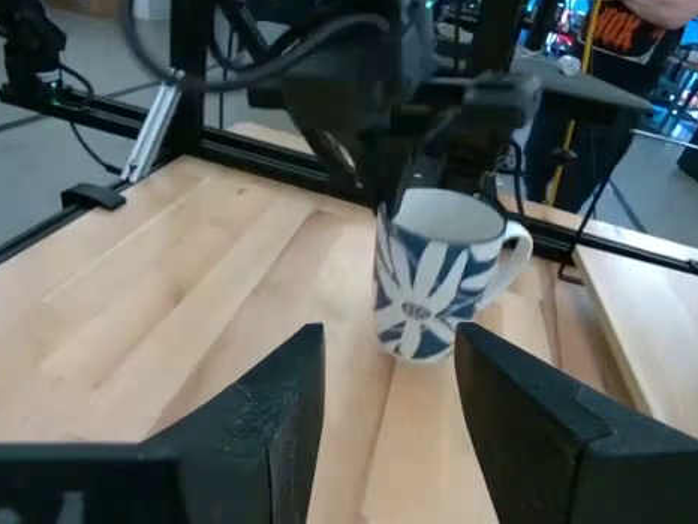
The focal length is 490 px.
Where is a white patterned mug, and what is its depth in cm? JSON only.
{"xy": [445, 274], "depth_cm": 31.6}
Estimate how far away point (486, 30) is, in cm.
48.3
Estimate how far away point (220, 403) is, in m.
0.068
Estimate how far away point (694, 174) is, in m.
4.052
